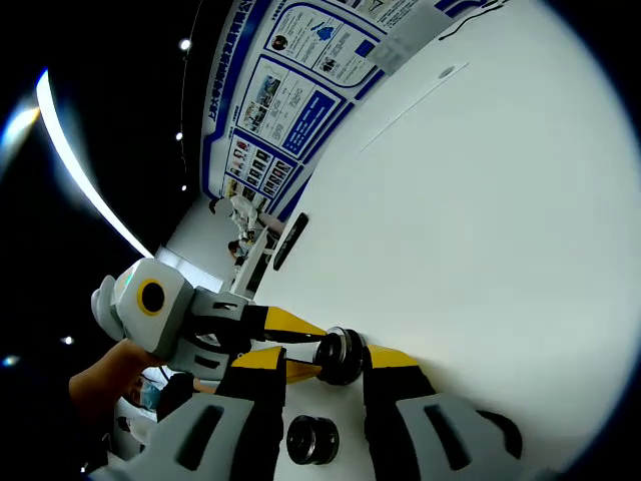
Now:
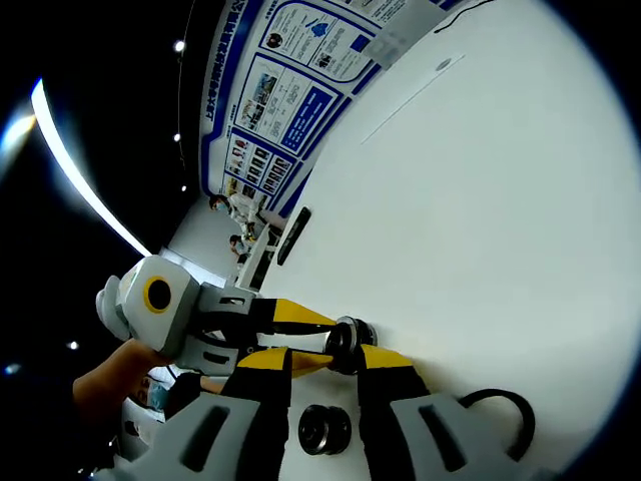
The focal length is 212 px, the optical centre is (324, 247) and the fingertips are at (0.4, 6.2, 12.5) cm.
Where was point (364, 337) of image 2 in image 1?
[354, 347]
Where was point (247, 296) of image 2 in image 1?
[240, 302]
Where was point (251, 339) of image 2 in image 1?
[244, 344]
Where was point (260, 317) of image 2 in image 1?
[252, 323]
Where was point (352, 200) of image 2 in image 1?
[348, 208]
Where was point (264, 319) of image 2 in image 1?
[256, 326]
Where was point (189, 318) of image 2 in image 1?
[182, 321]
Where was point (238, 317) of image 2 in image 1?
[231, 322]
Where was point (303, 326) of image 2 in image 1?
[294, 335]
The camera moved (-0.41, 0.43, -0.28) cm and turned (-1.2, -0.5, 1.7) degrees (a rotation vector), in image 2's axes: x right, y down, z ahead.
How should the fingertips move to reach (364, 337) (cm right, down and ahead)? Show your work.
Same point in image 1: (354, 347)
Lens distortion: small
With the camera's turn undone = (354, 347) rotated by (1.2, 0.5, -1.7) degrees = (358, 341)
Parallax in x = 358 - 364 = -6 px, too small to triangulate
Estimated depth ≈ 13.0 cm
Right of the camera ≈ 2.7 cm
Down from the camera ≈ 5.9 cm
From the fingertips = (right, down, depth) - fingertips = (2.7, 5.9, 13.0) - (0.4, 6.2, 12.5) = (2.3, -0.3, 0.5) cm
Between the fingers? maybe
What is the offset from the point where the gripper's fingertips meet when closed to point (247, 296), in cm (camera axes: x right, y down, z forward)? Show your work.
Same point in image 1: (240, 302)
Lens distortion: small
With the camera's turn undone = (240, 302) rotated by (1.2, 0.5, -1.7) degrees = (244, 300)
Parallax in y = 300 - 296 = 4 px, too small to triangulate
Estimated depth ≈ 16.7 cm
Right of the camera ≈ -6.4 cm
Down from the camera ≈ 4.1 cm
From the fingertips = (right, down, depth) - fingertips = (-6.4, 4.1, 16.7) - (0.4, 6.2, 12.5) = (-6.8, -2.1, 4.2) cm
Between the fingers? no
